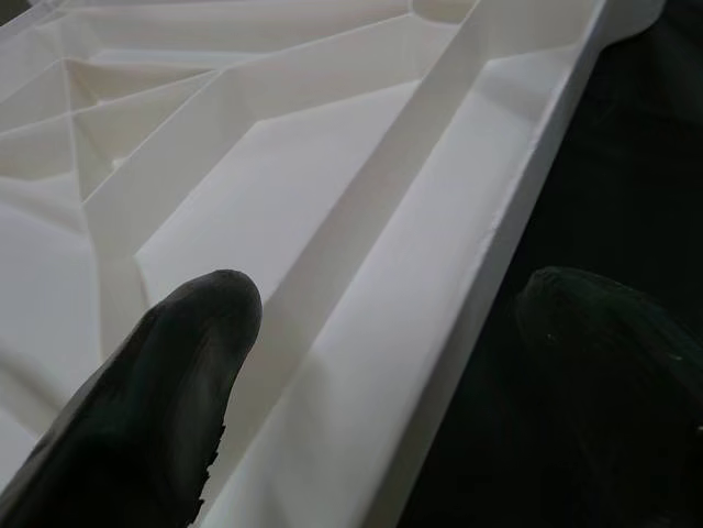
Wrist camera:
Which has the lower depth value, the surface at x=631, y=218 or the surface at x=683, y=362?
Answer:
the surface at x=683, y=362
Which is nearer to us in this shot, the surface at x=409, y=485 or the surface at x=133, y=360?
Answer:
the surface at x=133, y=360
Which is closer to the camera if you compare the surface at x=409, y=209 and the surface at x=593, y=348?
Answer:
the surface at x=593, y=348
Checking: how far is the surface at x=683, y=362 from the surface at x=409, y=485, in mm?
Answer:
72mm
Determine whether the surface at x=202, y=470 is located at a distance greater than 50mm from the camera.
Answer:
yes
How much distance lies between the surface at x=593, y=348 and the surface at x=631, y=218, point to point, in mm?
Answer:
111mm
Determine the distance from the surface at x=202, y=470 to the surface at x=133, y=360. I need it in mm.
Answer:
22mm
